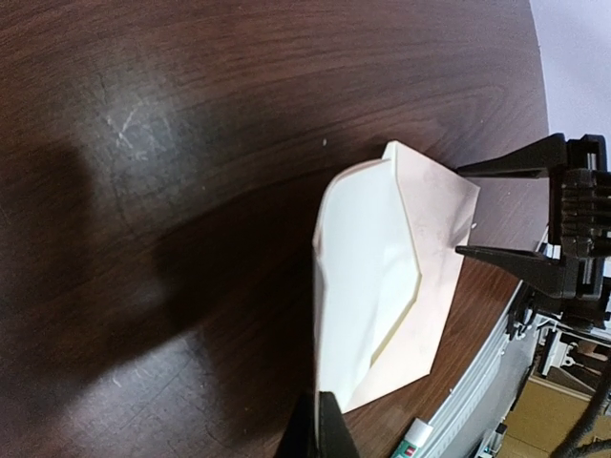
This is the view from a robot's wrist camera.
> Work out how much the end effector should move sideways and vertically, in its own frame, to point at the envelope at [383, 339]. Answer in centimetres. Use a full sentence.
The in-plane displacement from the gripper axis to the envelope at [383, 339] amounts to 4.1 centimetres right and 4.6 centimetres down.
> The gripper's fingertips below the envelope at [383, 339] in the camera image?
Yes.
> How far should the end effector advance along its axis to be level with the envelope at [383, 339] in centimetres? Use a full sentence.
Ignoring sideways offset, the envelope at [383, 339] is ahead of the fingertips along the approach axis by 8.3 centimetres.
